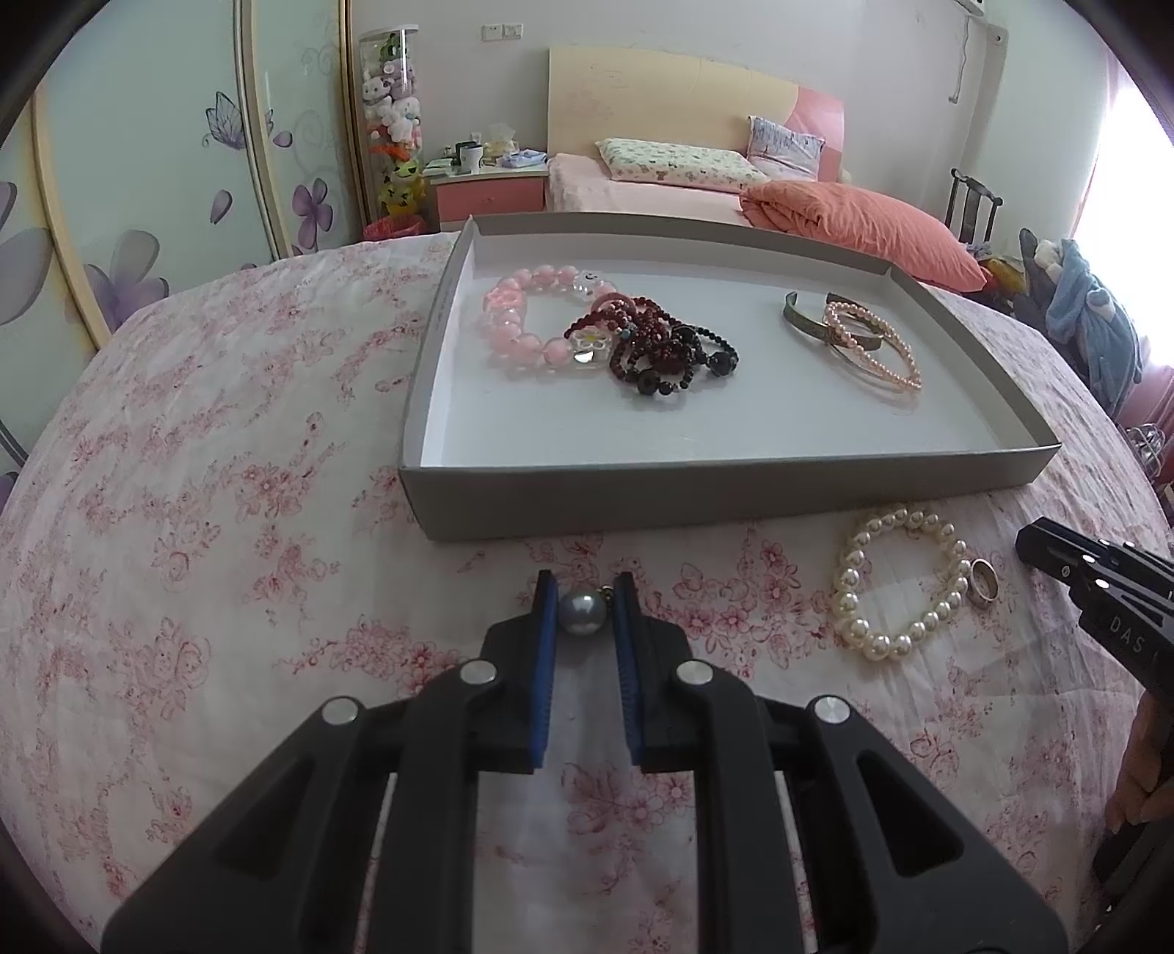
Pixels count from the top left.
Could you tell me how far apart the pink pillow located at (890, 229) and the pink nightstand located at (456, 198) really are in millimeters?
1551

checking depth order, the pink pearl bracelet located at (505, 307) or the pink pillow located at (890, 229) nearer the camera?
pink pearl bracelet

